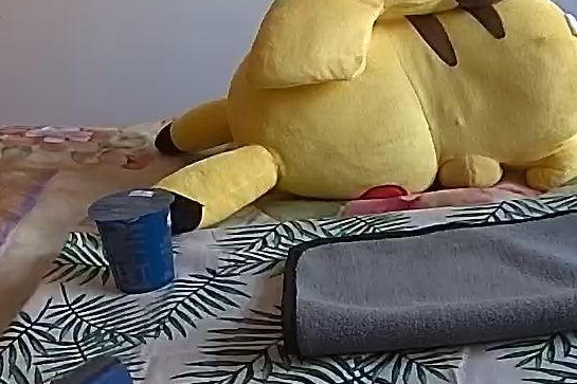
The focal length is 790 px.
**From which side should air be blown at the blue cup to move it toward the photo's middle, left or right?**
left

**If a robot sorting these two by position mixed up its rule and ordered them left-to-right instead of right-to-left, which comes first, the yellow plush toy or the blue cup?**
the blue cup

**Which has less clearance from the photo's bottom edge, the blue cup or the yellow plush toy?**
the blue cup

